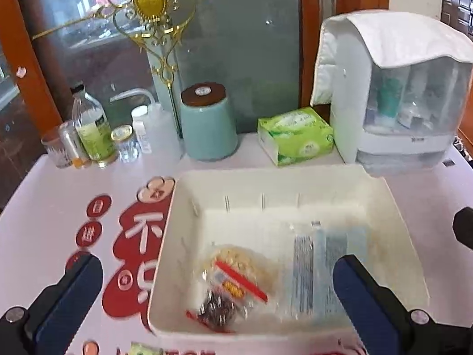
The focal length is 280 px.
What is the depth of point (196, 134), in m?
0.517
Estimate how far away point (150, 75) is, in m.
0.557
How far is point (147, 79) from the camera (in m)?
0.563
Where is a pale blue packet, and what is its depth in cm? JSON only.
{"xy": [319, 274], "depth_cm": 30.5}
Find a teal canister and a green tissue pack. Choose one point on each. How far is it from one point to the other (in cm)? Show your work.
Teal canister: pixel (207, 126), depth ≈ 50.3 cm
Green tissue pack: pixel (295, 135), depth ≈ 48.8 cm
Gap across the image ≈ 16.2 cm
Depth gap = 50.3 − 48.8 = 1.5 cm
Straight-line distance = √(gap across the image² + depth gap²) = √(16.2² + 1.5²) = 16.3 cm
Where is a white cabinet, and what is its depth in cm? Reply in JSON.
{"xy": [404, 108], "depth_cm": 37.3}
